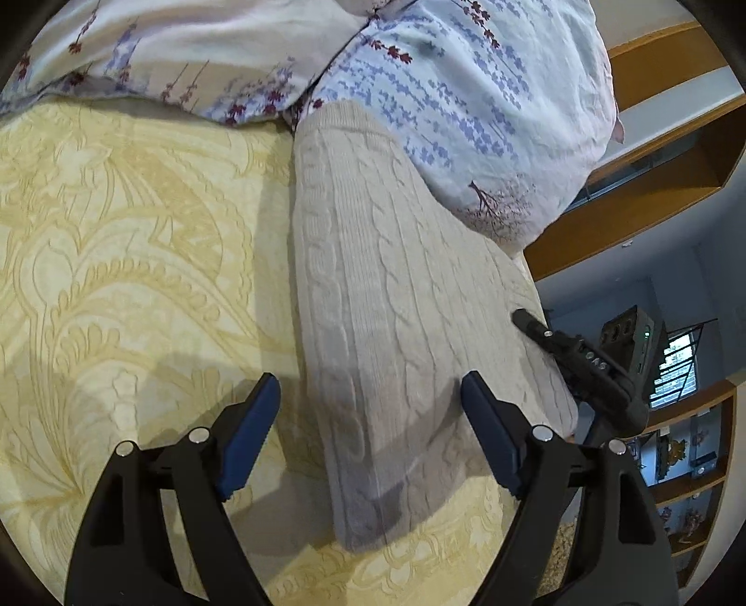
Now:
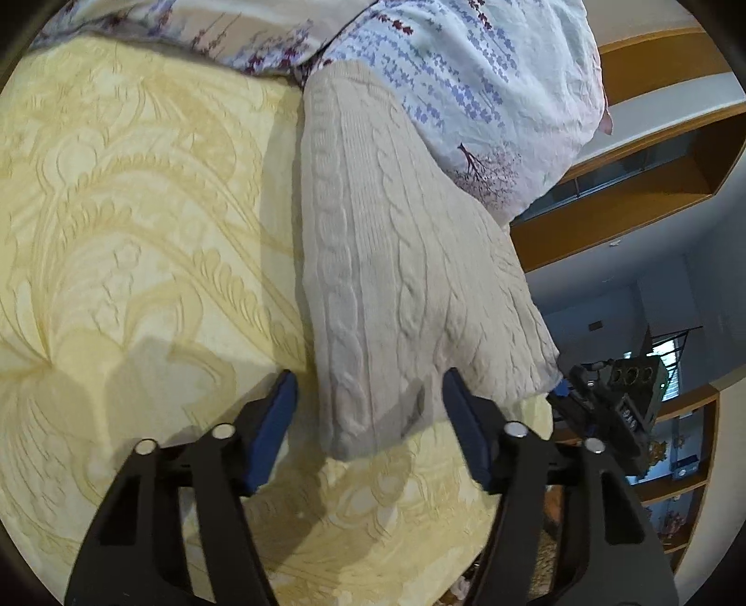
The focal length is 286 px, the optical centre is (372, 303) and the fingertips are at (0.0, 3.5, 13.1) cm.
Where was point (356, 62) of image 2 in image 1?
[350, 102]
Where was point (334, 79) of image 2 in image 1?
[325, 132]
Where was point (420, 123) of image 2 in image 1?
[426, 165]
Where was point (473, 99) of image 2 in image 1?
[483, 132]
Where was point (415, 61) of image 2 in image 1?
[416, 95]
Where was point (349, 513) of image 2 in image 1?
[364, 578]
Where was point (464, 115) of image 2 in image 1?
[474, 151]
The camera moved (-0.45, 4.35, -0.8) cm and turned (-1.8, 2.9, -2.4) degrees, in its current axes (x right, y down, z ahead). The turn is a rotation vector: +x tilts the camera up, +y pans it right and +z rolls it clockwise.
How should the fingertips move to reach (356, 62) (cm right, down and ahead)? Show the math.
In image 1: (350, 102)
Lens distortion: too large to triangulate
Depth by eye ≈ 16.5 cm
Right of the camera ≈ -1.2 cm
Down from the camera ≈ -19.0 cm
Offset = (right, down, depth) − fingertips = (-1.2, -19.0, 16.5) − (0.0, 3.5, 13.1) = (-1.2, -22.5, 3.4) cm
Would the fingertips close on that exact spot? no
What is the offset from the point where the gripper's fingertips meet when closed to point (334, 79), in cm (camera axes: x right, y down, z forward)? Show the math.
In image 1: (325, 132)
Lens distortion: too large to triangulate
Depth by eye ≈ 15.3 cm
Right of the camera ≈ -2.6 cm
Down from the camera ≈ -15.6 cm
Offset = (right, down, depth) − fingertips = (-2.6, -15.6, 15.3) − (0.0, 3.5, 13.1) = (-2.6, -19.1, 2.2) cm
Would the fingertips close on that exact spot? no
